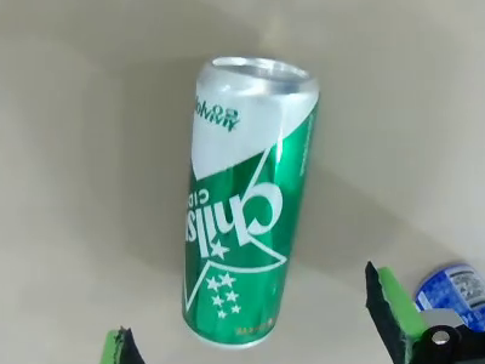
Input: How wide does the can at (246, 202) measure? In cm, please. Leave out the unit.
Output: 5.0
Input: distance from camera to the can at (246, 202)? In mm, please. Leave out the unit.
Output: 177
